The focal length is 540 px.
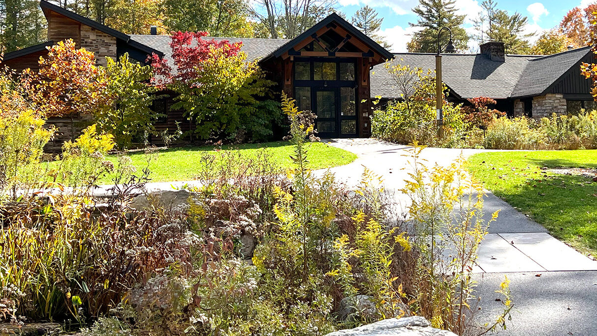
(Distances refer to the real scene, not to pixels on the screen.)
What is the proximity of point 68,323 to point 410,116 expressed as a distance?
1569 centimetres

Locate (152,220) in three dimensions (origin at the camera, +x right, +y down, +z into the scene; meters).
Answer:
(-1.25, 0.45, 4.74)

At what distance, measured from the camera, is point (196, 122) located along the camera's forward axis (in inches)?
732

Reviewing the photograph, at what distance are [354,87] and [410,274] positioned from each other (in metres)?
17.0

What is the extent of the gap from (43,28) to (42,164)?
28479 millimetres

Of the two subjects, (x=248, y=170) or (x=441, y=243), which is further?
(x=248, y=170)

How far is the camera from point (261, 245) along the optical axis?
146 inches

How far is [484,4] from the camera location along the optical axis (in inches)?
1863

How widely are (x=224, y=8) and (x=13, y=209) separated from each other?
104 ft

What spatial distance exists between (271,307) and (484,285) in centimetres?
217

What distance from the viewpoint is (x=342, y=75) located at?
20.5 meters

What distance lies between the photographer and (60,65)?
53.3 feet

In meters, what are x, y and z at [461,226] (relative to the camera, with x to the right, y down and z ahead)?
(1.02, 0.36, 3.34)

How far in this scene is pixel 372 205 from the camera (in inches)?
218

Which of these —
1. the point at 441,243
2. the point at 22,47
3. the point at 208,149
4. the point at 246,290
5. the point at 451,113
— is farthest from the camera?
the point at 22,47

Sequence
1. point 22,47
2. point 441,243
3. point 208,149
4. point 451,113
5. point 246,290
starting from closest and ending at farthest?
point 246,290 < point 441,243 < point 208,149 < point 451,113 < point 22,47

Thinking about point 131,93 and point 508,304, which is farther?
point 131,93

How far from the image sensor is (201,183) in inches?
234

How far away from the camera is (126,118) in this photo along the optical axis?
55.3 feet

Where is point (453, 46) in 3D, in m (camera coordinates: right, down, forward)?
(12.78, -10.04, 43.53)

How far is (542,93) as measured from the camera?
75.8 feet

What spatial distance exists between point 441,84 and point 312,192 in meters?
14.6

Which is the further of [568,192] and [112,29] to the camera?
[112,29]
